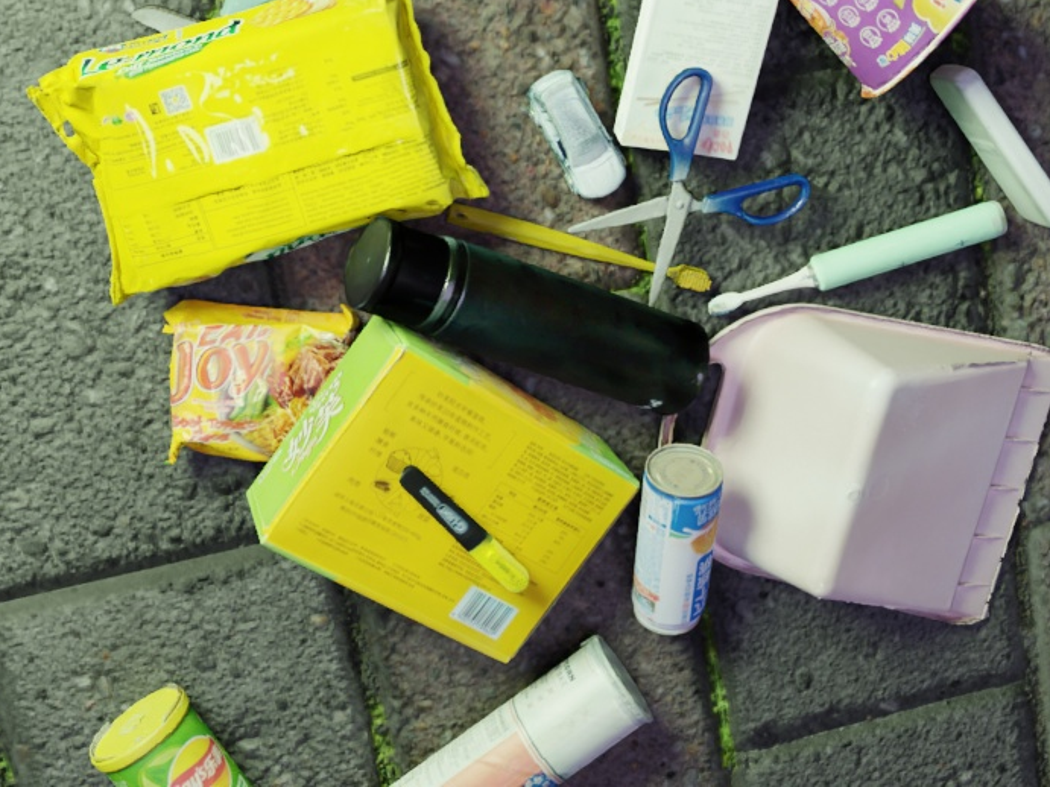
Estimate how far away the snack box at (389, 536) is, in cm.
91.8
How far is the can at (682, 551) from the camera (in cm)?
96.3
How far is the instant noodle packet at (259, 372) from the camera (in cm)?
92.0
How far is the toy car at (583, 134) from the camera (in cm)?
93.3
